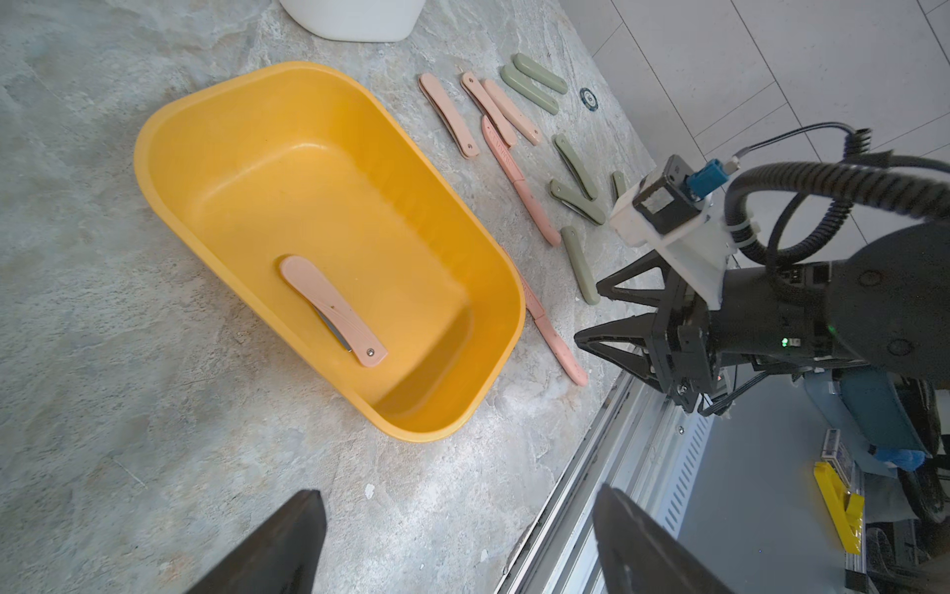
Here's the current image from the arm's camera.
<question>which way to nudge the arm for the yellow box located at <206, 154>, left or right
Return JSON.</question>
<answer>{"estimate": "left"}</answer>
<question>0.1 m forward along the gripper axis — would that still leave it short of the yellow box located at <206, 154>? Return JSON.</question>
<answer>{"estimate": true}</answer>
